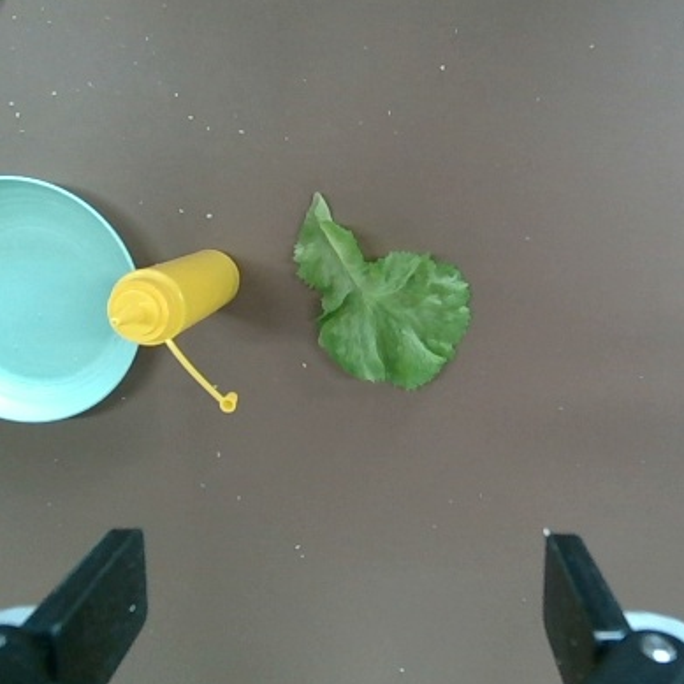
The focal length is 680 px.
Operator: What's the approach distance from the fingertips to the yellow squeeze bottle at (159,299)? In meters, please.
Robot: About 0.247 meters.
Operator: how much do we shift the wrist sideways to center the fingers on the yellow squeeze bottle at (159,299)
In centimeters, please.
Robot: 12.8 centimeters to the left.
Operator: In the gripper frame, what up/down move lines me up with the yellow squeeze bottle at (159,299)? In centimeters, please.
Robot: 3.3 centimeters up.
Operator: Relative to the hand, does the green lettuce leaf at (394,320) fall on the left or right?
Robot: Right.
